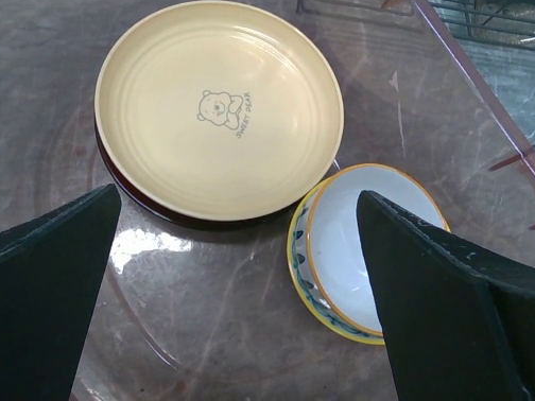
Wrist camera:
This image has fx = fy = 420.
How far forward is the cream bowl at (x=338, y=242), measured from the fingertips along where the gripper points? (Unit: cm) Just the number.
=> 5.1
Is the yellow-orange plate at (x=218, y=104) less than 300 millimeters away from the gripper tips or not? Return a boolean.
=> true
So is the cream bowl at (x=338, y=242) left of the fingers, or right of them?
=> right
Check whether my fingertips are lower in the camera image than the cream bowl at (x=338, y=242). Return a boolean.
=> false
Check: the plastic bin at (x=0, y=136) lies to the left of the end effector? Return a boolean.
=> true
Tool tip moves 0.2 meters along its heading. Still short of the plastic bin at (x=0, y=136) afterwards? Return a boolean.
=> false
